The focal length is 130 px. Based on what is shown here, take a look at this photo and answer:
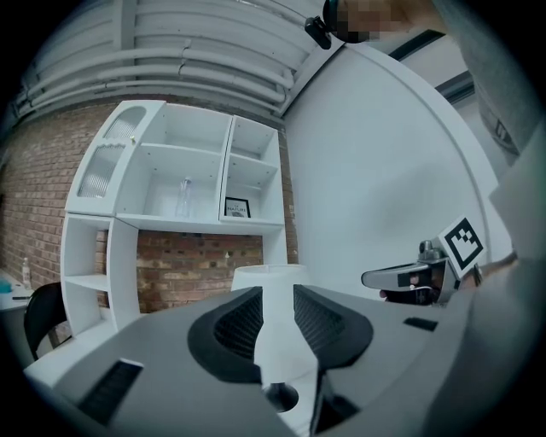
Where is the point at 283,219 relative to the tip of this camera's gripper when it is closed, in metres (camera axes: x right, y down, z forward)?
(0.034, -0.053, 0.480)

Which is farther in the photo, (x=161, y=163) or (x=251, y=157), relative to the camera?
(x=251, y=157)

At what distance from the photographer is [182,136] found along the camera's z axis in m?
0.657

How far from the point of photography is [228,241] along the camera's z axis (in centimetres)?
74.8

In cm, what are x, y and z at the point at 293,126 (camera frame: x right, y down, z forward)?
(19.0, -96.3, 115.7)

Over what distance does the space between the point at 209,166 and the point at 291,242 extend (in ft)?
2.455

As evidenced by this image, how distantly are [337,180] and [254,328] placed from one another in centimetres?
81.1

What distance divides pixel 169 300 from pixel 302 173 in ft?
4.046

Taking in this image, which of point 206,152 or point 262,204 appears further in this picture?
point 262,204

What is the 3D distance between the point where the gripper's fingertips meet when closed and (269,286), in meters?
0.079

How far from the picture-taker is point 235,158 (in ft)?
1.821

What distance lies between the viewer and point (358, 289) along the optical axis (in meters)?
0.540

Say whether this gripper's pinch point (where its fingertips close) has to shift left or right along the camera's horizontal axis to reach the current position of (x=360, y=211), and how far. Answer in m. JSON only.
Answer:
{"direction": "right", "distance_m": 0.430}

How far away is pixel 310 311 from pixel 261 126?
34.96 inches

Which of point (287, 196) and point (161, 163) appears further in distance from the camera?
point (287, 196)

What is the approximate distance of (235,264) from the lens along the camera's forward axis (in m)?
0.736

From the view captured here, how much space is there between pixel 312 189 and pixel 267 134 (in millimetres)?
492

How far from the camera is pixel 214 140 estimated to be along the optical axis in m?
0.741

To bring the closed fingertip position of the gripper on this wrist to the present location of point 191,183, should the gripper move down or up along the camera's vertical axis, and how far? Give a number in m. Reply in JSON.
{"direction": "up", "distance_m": 0.228}

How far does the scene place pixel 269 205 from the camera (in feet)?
2.383

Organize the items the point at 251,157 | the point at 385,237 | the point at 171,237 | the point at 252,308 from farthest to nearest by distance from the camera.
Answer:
the point at 251,157
the point at 171,237
the point at 385,237
the point at 252,308

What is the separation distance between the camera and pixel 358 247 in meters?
0.580

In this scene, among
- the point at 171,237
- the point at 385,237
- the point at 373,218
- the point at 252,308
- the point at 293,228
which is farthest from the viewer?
the point at 293,228

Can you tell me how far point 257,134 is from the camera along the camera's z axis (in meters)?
0.743

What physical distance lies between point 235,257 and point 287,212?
1.689 feet

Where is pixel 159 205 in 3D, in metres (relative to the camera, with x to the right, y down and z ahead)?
(-0.603, -0.076, 0.544)

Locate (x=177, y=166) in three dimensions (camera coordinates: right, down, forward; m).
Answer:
(-0.493, -0.270, 0.540)
